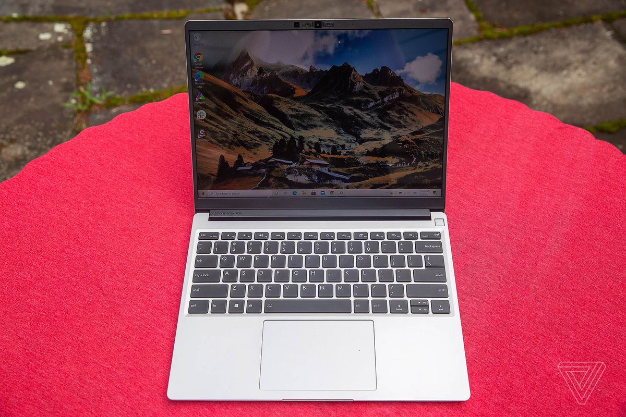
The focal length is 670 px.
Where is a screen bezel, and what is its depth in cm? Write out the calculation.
Pixel: (320, 200)
Opposite edges: (190, 119), (447, 118)
Apparent size = sqrt((447 - 190)^2 + (119 - 118)^2) = 257 px
Physical size: about 29.9 cm
Depth = focal length * physical size / apparent size = 670 * 29.9 / 257 = 77.9 cm
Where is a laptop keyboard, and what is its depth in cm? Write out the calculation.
Pixel: (318, 273)
Opposite edges: (193, 273), (444, 272)
Apparent size = sqrt((444 - 193)^2 + (273 - 272)^2) = 251 px
Physical size: about 27.6 cm
Depth = focal length * physical size / apparent size = 670 * 27.6 / 251 = 73.7 cm
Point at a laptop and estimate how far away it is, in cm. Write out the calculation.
Pixel: (320, 216)
Opposite edges: (317, 22), (323, 400)
Apparent size = sqrt((323 - 317)^2 + (400 - 22)^2) = 378 px
Physical size: about 42.0 cm
Depth = focal length * physical size / apparent size = 670 * 42.0 / 378 = 74.4 cm
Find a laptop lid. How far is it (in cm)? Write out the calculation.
Pixel: (318, 112)
Opposite edges: (191, 112), (448, 110)
Apparent size = sqrt((448 - 191)^2 + (112 - 110)^2) = 257 px
Physical size: about 28.9 cm
Depth = focal length * physical size / apparent size = 670 * 28.9 / 257 = 75.3 cm
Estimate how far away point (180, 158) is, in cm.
84.5
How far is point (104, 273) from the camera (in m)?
0.76
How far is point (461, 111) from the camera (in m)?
0.88
